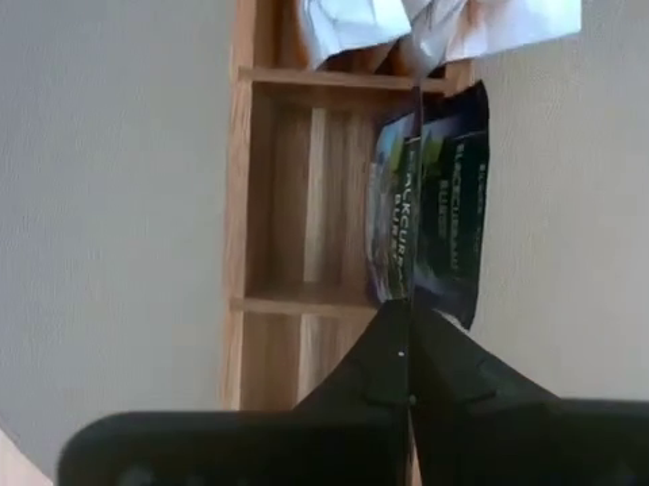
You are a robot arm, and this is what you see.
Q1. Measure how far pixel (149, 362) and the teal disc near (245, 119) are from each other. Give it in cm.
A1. teal disc not visible

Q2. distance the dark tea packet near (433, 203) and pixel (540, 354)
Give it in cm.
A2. 11.3cm

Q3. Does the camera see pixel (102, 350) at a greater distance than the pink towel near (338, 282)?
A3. not in this picture

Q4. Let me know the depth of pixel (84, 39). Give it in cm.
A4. 20.3cm

